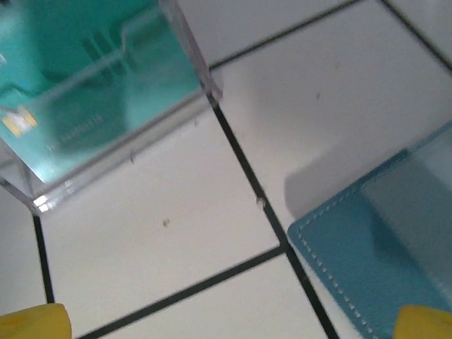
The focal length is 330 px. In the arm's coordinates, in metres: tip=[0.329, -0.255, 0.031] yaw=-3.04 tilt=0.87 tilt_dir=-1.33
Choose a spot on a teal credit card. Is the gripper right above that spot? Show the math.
Teal credit card: at (64, 77)
Going straight down, the gripper lands at: (244, 326)
Error right in the picture ≈ -0.068 m
Error up in the picture ≈ 0.094 m
Picture right, in the arm's axes = (cos(yaw), sin(yaw)) = (cos(-3.04), sin(-3.04)) = (-0.995, -0.101)
Picture up, in the arm's axes = (-sin(yaw), cos(yaw)) = (0.101, -0.995)
Move = error right × picture right + error up × picture up = -0.068 × (-0.995, -0.101) + 0.094 × (0.101, -0.995) = (0.077, -0.087) m
Target = tip + move = (0.329, -0.255) + (0.077, -0.087) = (0.406, -0.342) m
Distance to move = √(0.077² + (-0.087)²) = 0.116 m
Lined up (within 0.02 m)? 0.116 ≥ 0.02, so no
